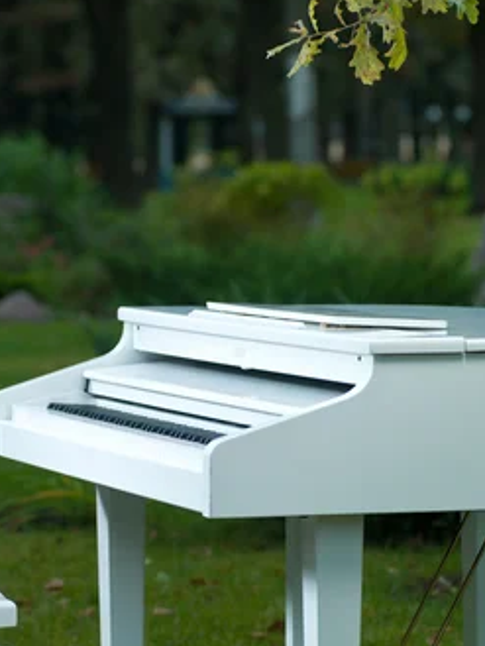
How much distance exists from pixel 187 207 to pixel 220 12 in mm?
29560

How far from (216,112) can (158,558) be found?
46824mm

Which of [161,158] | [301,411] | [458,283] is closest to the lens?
[301,411]

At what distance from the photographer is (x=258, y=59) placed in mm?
40032

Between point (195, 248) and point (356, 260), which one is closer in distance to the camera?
point (356, 260)

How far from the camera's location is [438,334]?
5.19 m

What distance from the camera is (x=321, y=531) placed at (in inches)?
202

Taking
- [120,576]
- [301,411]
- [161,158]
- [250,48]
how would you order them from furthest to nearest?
[161,158] > [250,48] > [120,576] > [301,411]

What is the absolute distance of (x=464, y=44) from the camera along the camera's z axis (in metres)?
51.4

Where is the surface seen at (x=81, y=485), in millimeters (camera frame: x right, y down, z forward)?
(-849, 859, 11408)

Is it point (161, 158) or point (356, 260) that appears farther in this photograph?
point (161, 158)

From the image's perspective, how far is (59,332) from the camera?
20719 millimetres

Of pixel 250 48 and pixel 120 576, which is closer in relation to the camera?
pixel 120 576

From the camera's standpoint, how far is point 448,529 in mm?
10519

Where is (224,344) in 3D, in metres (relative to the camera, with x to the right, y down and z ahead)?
(-0.05, 0.06, 5.54)

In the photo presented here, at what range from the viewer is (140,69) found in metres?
53.3

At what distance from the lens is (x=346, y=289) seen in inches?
447

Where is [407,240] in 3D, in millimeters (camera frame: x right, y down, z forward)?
(1436, -717, 18958)

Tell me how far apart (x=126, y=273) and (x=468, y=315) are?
27.1 feet

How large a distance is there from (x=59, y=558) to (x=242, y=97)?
36.2 m

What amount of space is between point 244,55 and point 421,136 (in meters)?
32.7

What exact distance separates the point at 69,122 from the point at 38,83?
321 cm

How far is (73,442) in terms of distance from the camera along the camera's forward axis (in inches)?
220
